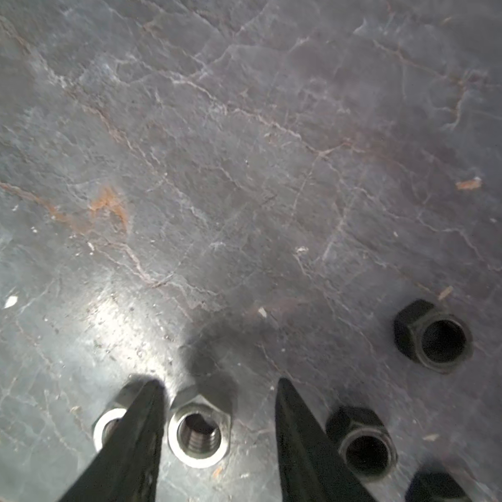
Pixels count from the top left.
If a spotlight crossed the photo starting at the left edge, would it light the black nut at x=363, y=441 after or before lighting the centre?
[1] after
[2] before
1
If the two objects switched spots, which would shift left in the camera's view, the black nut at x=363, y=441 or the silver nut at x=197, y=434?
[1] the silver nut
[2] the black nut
2
